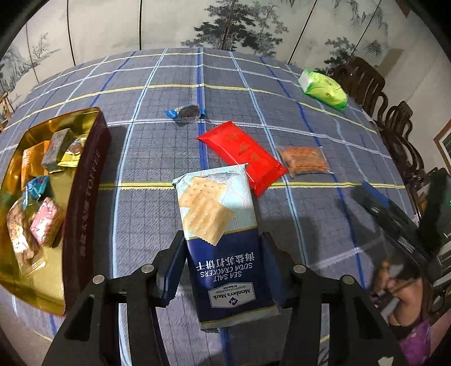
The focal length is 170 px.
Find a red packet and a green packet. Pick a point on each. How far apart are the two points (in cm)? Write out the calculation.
Red packet: at (242, 152), depth ≈ 21.1 cm
Green packet: at (323, 89), depth ≈ 34.1 cm
Offset in the image plane ≈ 32.1 cm
Depth offset = 34.1 - 21.1 = 13.0 cm
Total distance = √(offset in the image plane² + depth offset²) = √(32.1² + 13.0²) = 34.6 cm
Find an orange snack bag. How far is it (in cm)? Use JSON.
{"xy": [303, 160], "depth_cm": 22.2}
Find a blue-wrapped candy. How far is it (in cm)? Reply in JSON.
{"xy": [186, 112], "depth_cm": 22.0}
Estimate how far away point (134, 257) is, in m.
0.143
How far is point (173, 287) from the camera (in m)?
0.071
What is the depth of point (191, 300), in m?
0.136
